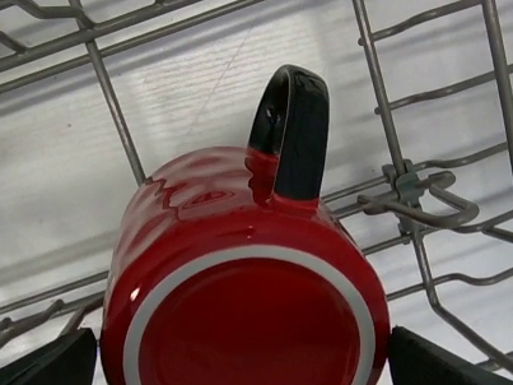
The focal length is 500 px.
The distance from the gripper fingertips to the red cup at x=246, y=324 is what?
1.5 cm.
